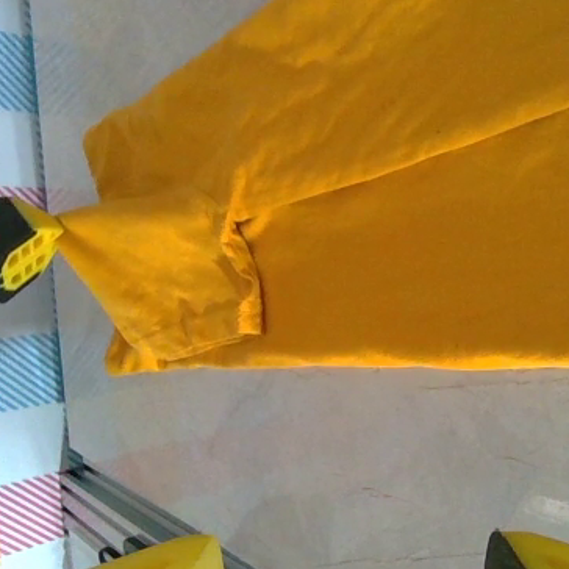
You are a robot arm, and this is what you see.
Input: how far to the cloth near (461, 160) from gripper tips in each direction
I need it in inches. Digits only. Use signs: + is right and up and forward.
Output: (1.9, 0.9, 7.9)
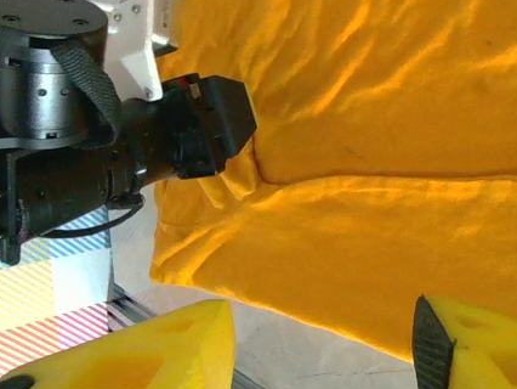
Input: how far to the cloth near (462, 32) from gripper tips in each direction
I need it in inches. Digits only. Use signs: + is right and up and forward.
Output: (2.9, 0.6, 6.9)
